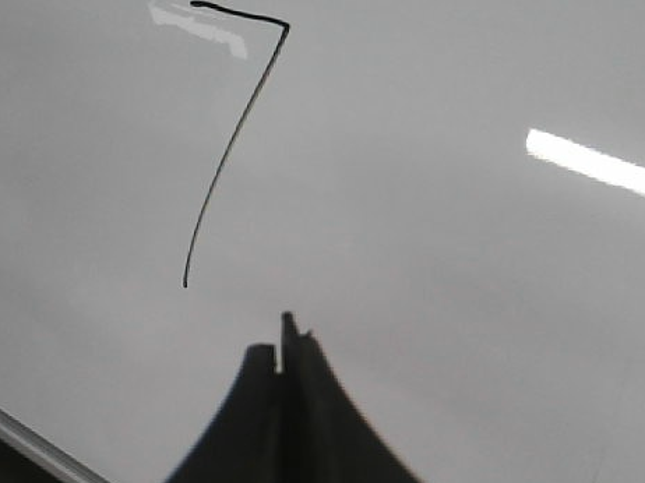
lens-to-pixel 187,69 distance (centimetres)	40.8
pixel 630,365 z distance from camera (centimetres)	34.3
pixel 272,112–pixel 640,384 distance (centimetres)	23.2
